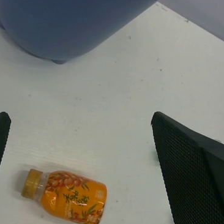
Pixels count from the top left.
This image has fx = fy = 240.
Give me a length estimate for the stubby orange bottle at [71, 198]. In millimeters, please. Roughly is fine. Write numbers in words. One hundred seventeen millimetres
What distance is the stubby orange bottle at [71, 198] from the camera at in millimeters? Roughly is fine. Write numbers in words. Three hundred twenty-five millimetres
